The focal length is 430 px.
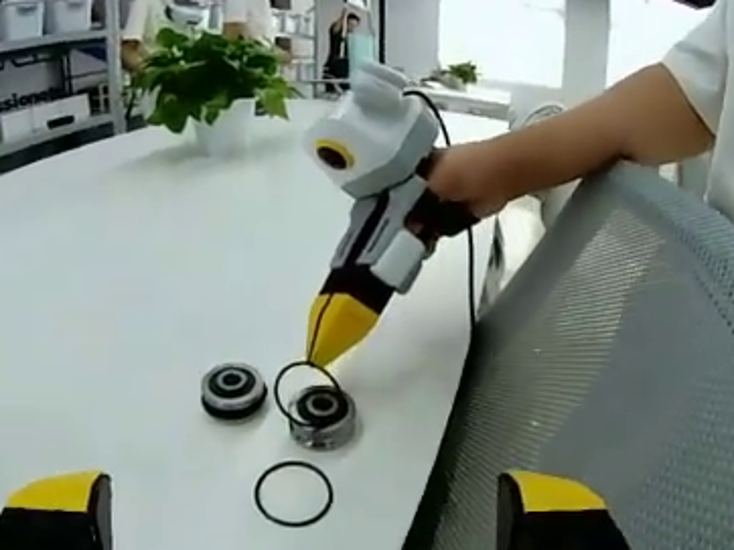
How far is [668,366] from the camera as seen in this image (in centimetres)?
16.7

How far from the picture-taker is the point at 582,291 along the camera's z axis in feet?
0.903

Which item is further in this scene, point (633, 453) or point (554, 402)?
point (554, 402)

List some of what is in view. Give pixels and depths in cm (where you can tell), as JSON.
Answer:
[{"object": "thin black rubber ring", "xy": [292, 378]}, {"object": "potted plant", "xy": [205, 80], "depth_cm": 79.0}]

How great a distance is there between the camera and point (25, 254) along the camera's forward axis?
438 millimetres

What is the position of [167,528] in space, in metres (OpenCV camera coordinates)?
(-0.103, 0.136, 0.181)

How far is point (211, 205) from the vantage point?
1.995 ft

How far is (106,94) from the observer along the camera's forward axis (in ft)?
7.818

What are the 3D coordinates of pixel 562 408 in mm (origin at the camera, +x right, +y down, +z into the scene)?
(115, 76, 222)

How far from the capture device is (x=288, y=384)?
29.4 cm

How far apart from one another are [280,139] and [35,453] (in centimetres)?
99.5

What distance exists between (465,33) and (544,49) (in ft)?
3.512

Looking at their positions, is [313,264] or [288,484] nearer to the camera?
[288,484]

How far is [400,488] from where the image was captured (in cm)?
22.5

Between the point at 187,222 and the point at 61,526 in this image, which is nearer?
the point at 61,526

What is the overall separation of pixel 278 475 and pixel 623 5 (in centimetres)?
632.4

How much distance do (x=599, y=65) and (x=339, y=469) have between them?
19.696ft

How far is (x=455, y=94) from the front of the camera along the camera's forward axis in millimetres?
3556
